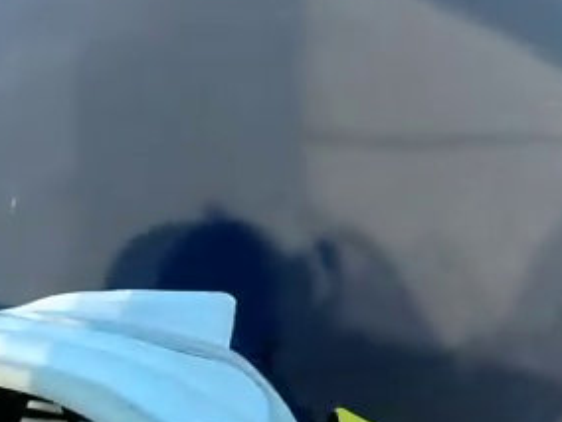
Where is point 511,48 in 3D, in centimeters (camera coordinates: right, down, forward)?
(15.6, -11.7, 24.3)

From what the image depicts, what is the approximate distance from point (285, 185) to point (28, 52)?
17.4 centimetres

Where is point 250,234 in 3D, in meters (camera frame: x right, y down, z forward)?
(-0.014, 0.011, 0.194)

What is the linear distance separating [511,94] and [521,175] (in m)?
0.056

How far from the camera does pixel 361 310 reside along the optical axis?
19.2cm

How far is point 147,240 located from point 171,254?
13mm

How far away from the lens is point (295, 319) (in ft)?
0.616

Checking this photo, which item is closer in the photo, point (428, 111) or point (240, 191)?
point (240, 191)

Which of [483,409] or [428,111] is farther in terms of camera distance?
[428,111]

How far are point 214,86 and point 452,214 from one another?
0.463 feet

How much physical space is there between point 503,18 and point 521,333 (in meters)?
0.217

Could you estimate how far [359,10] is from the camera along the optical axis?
0.761ft

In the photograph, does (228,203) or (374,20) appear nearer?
(228,203)

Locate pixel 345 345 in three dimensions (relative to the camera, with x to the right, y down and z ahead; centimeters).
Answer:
(3.0, 6.3, 18.7)

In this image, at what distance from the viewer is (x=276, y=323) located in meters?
0.186

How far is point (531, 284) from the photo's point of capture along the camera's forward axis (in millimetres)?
206

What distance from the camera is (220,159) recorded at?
20.1 centimetres

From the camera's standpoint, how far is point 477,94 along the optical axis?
229 millimetres

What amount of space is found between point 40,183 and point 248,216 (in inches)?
4.30

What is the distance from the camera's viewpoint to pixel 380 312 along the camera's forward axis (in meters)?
0.193

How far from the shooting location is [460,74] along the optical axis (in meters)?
0.231
